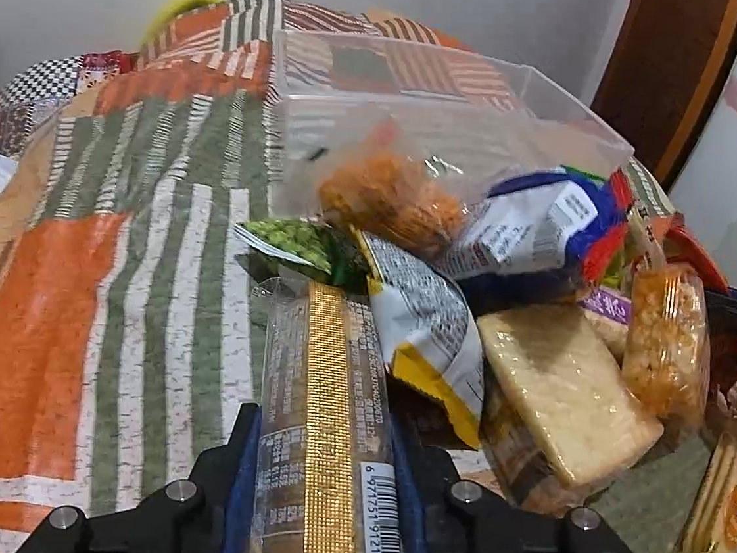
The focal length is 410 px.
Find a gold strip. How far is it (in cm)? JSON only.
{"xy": [327, 469], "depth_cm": 9.3}
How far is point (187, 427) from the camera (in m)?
0.139
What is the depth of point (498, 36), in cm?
147.7
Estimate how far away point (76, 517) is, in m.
0.062
